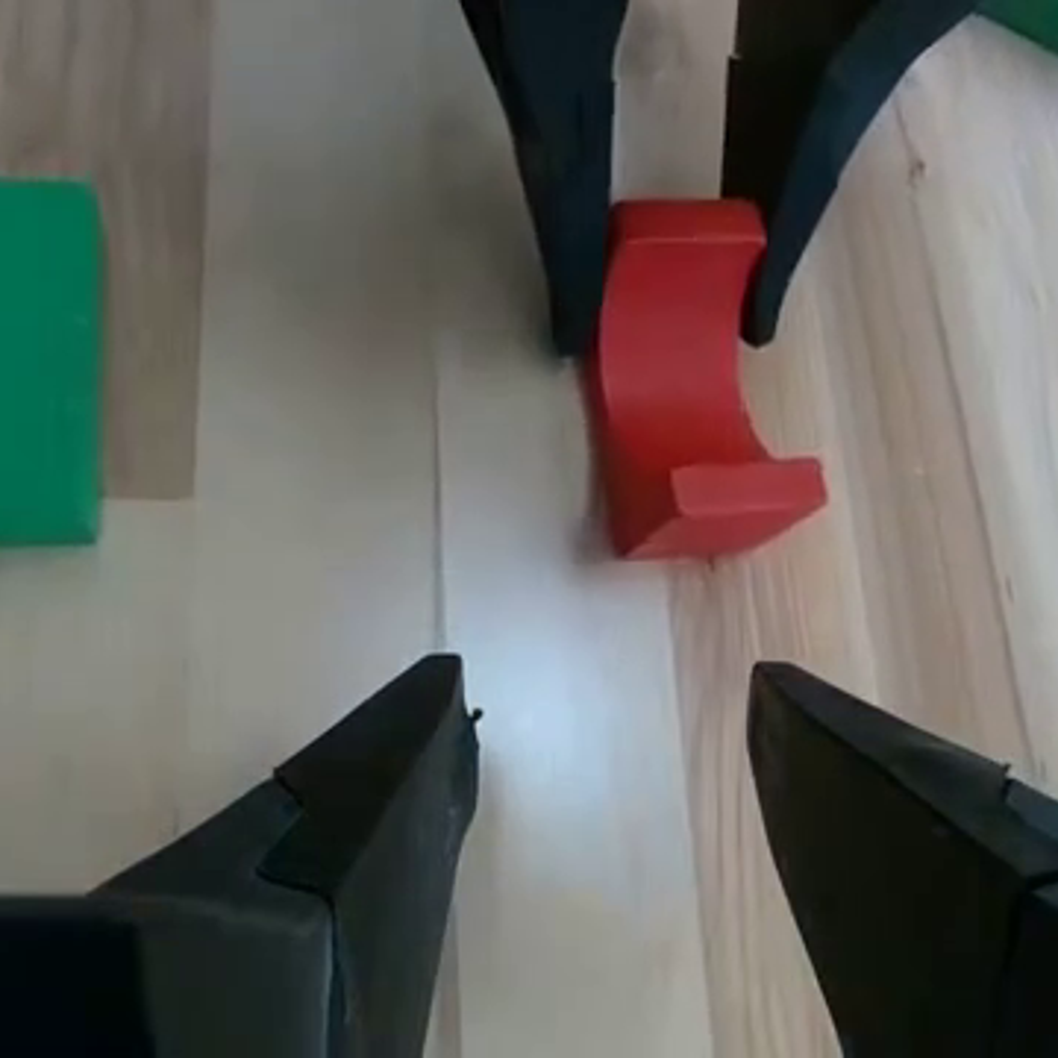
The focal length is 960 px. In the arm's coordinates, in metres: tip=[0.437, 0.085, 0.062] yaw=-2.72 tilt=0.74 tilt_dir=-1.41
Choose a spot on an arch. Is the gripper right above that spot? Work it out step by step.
Arch: pixel (700, 412)
Where the gripper would land: (502, 760)
Error right in the image ~ 0.036 m
Error up in the image ~ 0.065 m
Image right, in the arm's axes = (cos(yaw), sin(yaw)) = (cos(-2.72), sin(-2.72)) = (-0.912, -0.409)
Image up, in the arm's axes = (-sin(yaw), cos(yaw)) = (0.409, -0.912)
Move = error right * image right + error up * image up = 0.036 * (-0.912, -0.409) + 0.065 * (0.409, -0.912) = (-0.006, -0.074) m
New position = tip + move = (0.437, 0.085) + (-0.006, -0.074) = (0.431, 0.011) m
Length of the move = sqrt((-0.006)**2 + (-0.074)**2) = 0.074 m
Lined up (within 0.02 m)? 0.074 >= 0.02, so no
